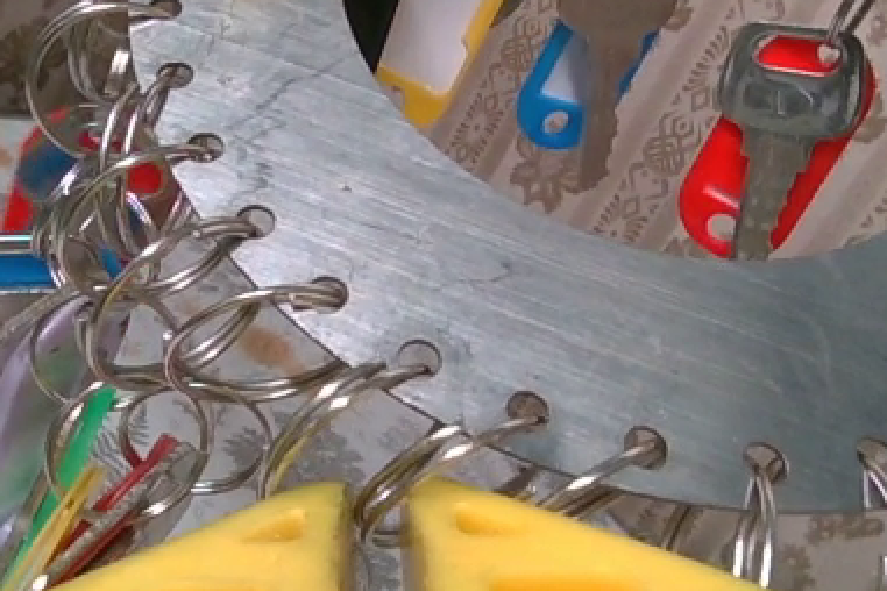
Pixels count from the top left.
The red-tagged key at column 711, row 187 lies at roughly 16.4 cm from the camera.
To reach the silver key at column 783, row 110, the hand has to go right.
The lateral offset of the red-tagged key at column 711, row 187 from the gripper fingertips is 6.0 cm to the right.
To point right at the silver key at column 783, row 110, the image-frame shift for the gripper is up.
